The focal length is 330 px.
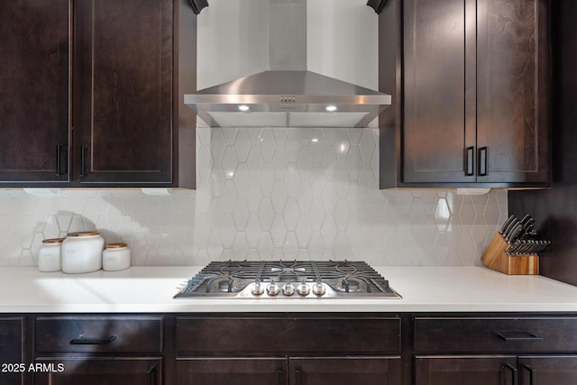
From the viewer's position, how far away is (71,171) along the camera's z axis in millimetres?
1611

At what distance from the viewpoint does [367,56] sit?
77.4 inches

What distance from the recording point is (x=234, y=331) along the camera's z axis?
1307 mm

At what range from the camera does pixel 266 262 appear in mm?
1926

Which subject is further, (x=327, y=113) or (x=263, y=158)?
(x=263, y=158)

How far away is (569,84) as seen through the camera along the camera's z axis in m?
1.57

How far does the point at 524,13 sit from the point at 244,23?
1466 millimetres

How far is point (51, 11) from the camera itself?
159 centimetres

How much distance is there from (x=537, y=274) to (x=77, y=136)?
2.45 metres

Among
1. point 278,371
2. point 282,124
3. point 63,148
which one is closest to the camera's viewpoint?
point 278,371

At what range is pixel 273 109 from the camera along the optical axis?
1562mm

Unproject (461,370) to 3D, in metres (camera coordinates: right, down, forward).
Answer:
(0.68, 0.70, 1.32)

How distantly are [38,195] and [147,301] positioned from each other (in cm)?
120

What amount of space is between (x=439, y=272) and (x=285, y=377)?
1.03 metres

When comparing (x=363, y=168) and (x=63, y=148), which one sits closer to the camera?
(x=63, y=148)

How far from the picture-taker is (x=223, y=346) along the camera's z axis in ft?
4.29

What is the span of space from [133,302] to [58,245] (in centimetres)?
86

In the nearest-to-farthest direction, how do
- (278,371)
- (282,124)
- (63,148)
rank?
(278,371) < (63,148) < (282,124)

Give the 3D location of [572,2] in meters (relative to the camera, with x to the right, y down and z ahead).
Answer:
(1.33, -0.89, 1.55)

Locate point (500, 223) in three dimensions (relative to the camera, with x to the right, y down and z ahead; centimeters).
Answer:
(127, 18, 200)

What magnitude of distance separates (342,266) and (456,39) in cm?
128

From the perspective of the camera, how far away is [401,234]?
6.56ft

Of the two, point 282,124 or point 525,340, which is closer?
point 525,340
